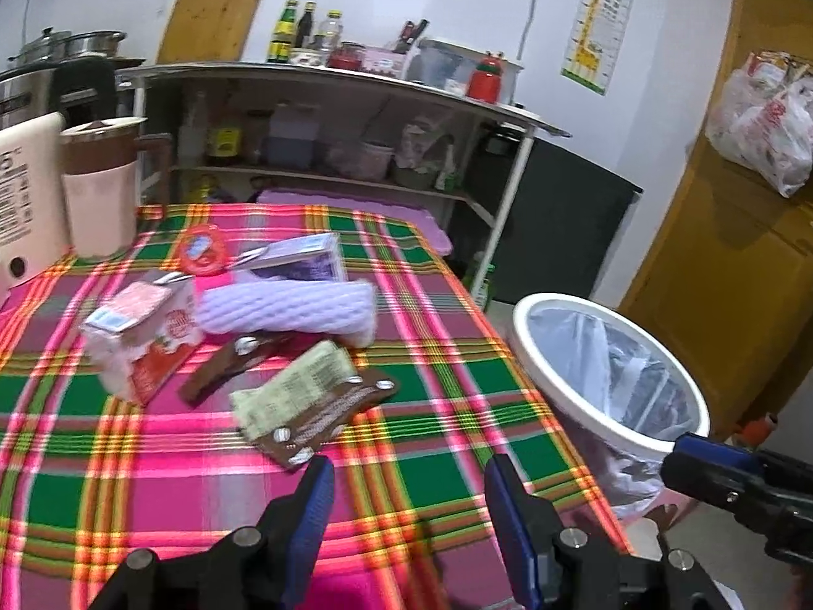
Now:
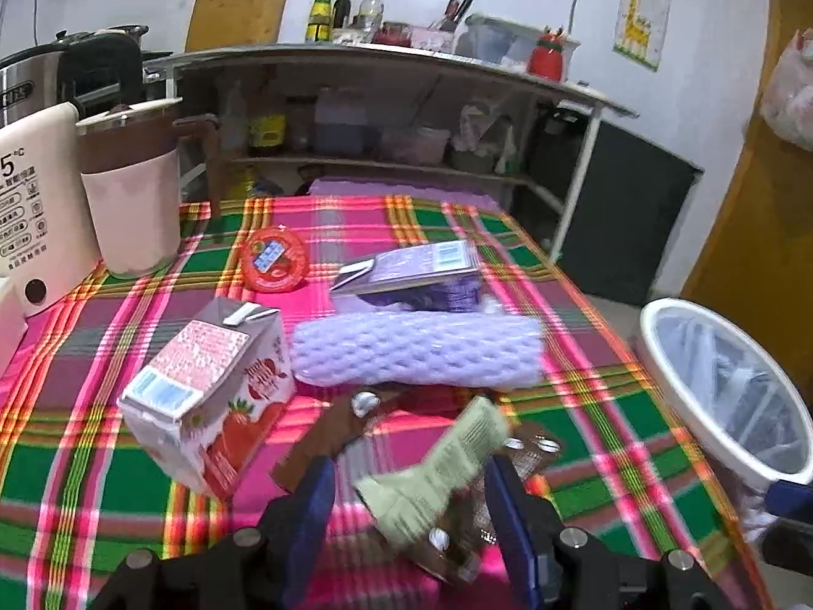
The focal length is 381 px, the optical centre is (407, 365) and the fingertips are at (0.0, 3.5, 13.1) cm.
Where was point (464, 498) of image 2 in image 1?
[306, 411]
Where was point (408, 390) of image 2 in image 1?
[278, 339]
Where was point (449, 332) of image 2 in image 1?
[302, 292]
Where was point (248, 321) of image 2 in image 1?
[171, 282]
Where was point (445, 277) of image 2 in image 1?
[307, 256]
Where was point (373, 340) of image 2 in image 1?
[252, 299]
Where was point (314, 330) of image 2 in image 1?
[216, 293]
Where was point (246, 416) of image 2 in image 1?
[164, 347]
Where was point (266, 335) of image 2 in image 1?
[182, 292]
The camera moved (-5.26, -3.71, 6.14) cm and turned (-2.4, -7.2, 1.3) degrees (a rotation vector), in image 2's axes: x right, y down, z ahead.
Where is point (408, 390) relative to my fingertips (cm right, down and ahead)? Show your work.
In image 1: (278, 339)
Lens distortion: too large to triangulate
Depth ≈ 17.7 cm
Right of the camera = (x - centre x) * depth / focal length = (408 - 407) * 17.7 / 381 = 0.0 cm
Down from the camera = (y - centre y) * depth / focal length = (390 - 365) * 17.7 / 381 = 1.2 cm
Offset = (right, down, depth) - fingertips = (0.0, 1.2, 17.7) - (0.0, 3.5, 13.1) = (0.0, -2.3, 4.6) cm
Between the fingers? no
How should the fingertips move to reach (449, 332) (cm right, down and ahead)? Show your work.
In image 1: (302, 292)
Lens distortion: small
Corrected for the turn = (302, 292) rotated by (2.4, 7.2, -1.3) degrees = (350, 279)
Parallax in x = 350 - 449 = -99 px
Pixels from centre = 350 - 407 = -57 px
Depth = (focal length * move right - pixels from centre * move ahead) / parallax = (381 * (-5.26) - (-57) * 6.14) / (-99) = (-2004.06 - (-349.98)) / (-99) = -1654.08 / (-99) = 16.7 cm
Right of the camera = (x - centre x) * depth / focal length = (449 - 407) * 16.7 / 381 = 1.8 cm
Down from the camera = (y - centre y) * depth / focal length = (332 - 365) * 16.7 / 381 = -1.4 cm
Offset = (right, down, depth) - fingertips = (1.8, -1.4, 16.7) - (0.0, 3.5, 13.1) = (1.8, -4.9, 3.6) cm
Between the fingers? no
